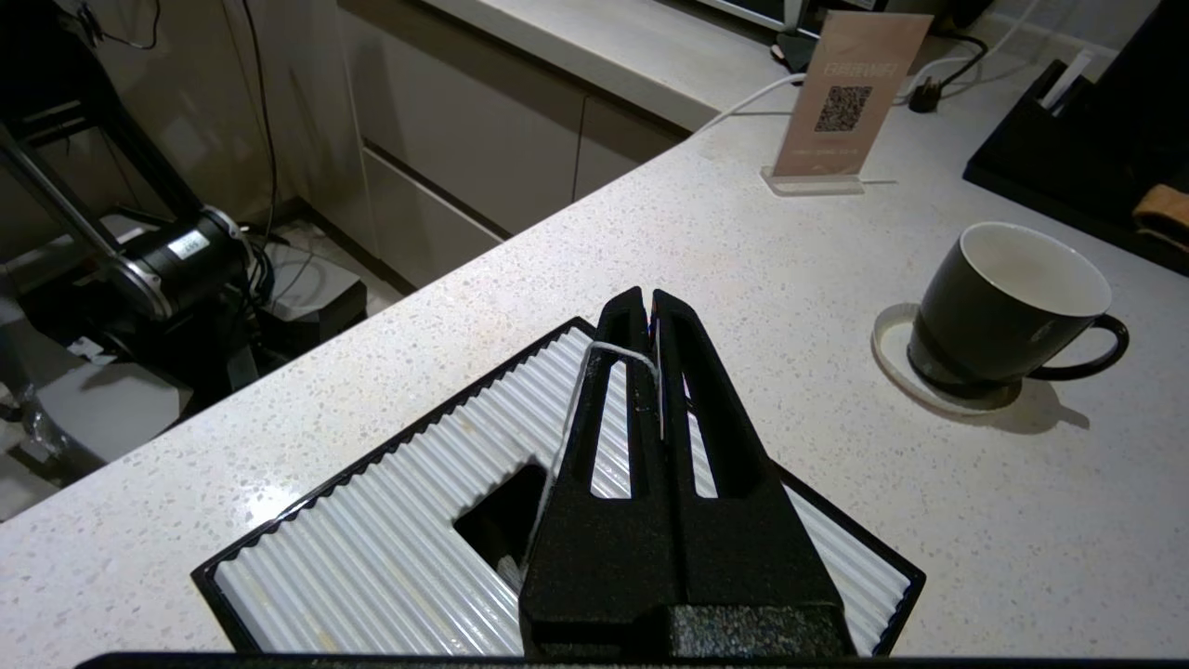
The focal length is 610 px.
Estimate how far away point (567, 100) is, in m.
0.849
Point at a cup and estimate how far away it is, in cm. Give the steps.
Position in the image: (985, 342)
Opposite edges: (995, 222), (1024, 376)
Size in pixels = √((1024 - 995)² + (376 - 222)²) = 157 px
True size ≈ 10.3 cm
Depth = focal length · true size / size in pixels = 610 · 10.3 / 157 = 40.0 cm
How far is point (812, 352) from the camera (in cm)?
43.5
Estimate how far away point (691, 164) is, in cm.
59.3
